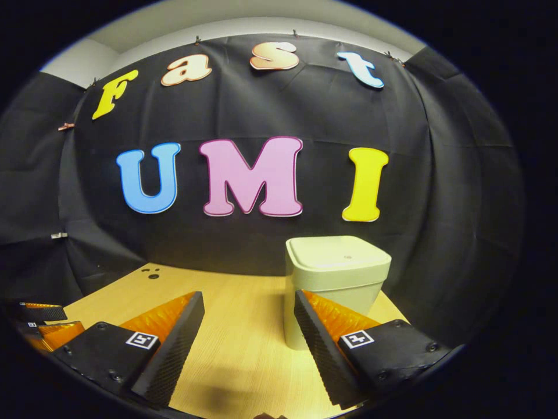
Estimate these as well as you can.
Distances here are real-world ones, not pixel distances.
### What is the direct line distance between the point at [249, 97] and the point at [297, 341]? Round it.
Roughly 87 centimeters.

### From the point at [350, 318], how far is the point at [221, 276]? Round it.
I'd say 81 centimeters.

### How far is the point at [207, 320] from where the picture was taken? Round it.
Estimated at 46 centimeters.

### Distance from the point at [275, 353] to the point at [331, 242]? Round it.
approx 36 centimeters

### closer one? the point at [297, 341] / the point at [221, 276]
It's the point at [297, 341].

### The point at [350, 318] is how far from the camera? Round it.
Roughly 9 centimeters from the viewpoint.

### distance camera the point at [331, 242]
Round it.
I'd estimate 45 centimeters.

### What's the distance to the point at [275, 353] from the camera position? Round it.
Around 34 centimeters.

